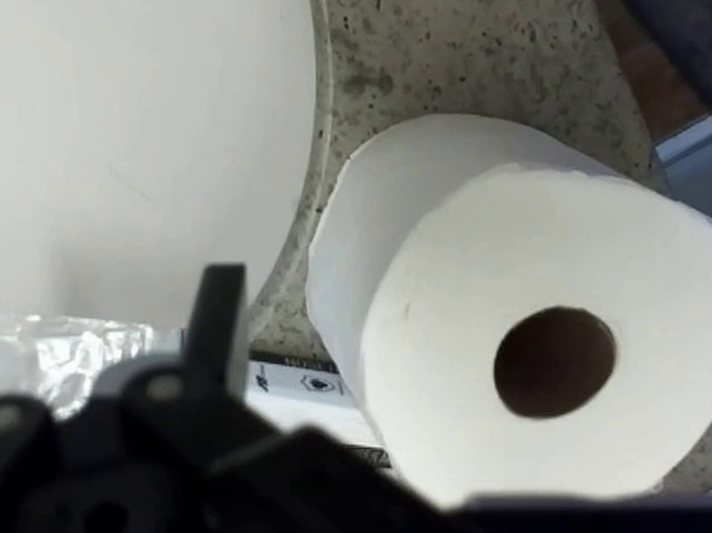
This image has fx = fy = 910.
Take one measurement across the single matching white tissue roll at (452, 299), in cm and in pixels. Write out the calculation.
Real size ~ 16.7 cm
Opposite edges: (315, 228), (707, 430)
Size in pixels = sqrt((707 - 315)**2 + (430 - 228)**2) = 441 px
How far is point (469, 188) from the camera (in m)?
0.284
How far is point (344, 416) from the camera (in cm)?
38.1
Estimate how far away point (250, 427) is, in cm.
10.6
